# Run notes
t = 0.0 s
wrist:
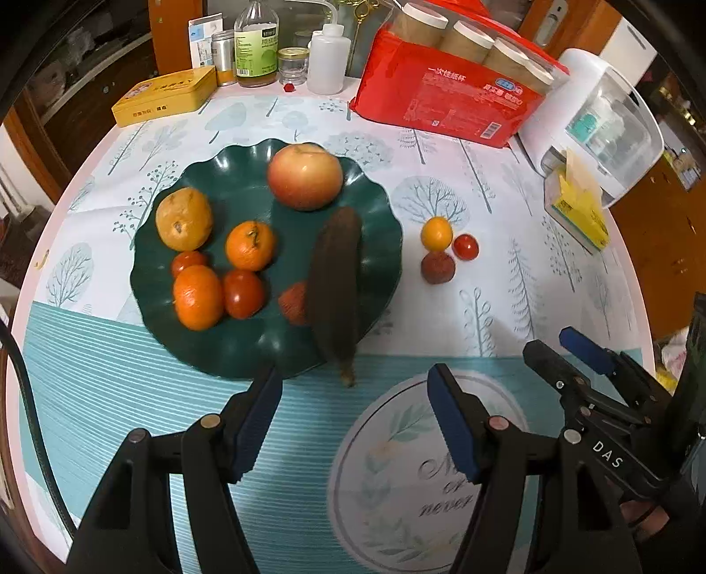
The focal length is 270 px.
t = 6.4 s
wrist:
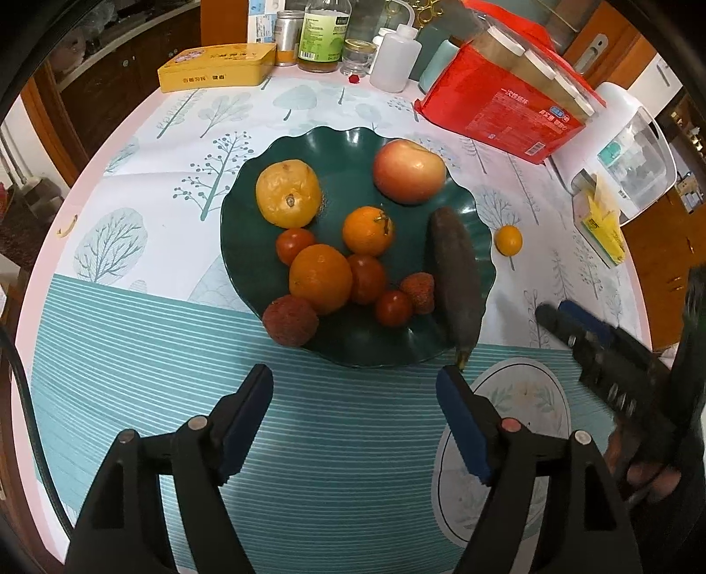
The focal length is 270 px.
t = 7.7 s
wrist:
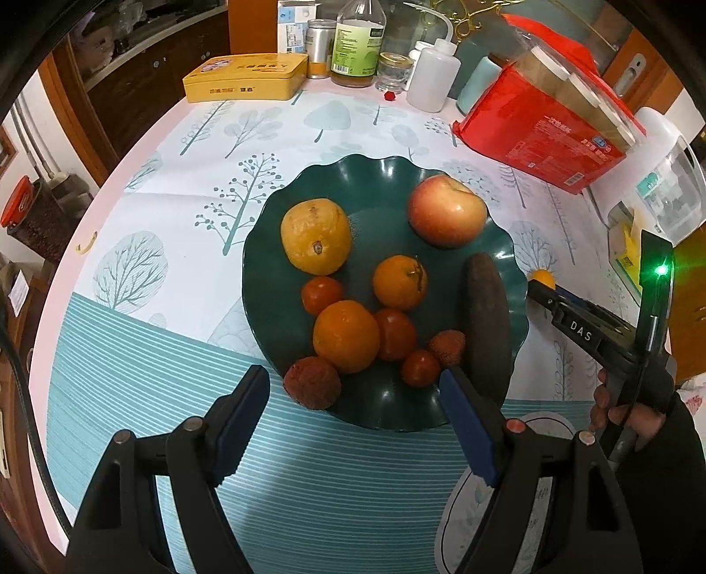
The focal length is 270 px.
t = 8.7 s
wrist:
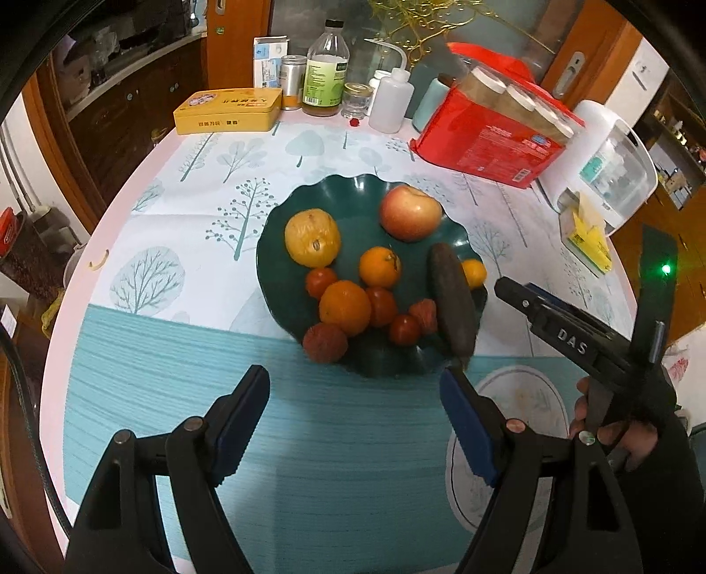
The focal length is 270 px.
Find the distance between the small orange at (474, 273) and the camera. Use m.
0.269
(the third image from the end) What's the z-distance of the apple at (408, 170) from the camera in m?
0.208
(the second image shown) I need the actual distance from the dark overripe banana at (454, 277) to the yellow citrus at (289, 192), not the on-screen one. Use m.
0.132
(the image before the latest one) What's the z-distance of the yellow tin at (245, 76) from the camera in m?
0.266
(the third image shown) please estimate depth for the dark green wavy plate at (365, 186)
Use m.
0.244
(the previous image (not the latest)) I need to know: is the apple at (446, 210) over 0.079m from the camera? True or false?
true
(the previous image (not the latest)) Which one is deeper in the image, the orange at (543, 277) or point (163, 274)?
orange at (543, 277)
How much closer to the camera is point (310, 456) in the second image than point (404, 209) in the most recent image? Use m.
0.095
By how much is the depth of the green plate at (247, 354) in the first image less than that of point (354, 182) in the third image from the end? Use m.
0.067
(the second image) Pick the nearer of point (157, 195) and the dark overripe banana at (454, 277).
dark overripe banana at (454, 277)
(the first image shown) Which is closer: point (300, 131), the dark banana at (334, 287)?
dark banana at (334, 287)
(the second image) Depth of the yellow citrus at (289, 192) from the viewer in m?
0.182
